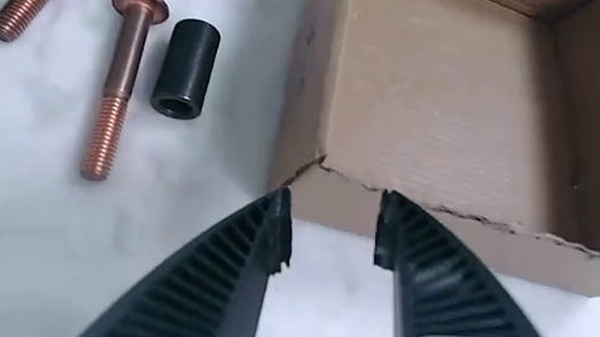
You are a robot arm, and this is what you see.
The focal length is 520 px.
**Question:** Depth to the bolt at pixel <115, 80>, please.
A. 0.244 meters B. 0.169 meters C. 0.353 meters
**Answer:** B.

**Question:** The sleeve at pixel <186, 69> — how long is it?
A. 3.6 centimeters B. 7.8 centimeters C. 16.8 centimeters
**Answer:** A.

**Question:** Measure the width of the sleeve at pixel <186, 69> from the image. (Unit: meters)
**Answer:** 0.016 meters.

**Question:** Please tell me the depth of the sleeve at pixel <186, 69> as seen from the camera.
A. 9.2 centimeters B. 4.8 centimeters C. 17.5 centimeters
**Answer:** C.

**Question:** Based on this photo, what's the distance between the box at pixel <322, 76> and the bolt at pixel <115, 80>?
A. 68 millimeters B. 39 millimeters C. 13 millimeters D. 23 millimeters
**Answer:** A.

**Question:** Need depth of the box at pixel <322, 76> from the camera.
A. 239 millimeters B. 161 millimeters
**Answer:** B.

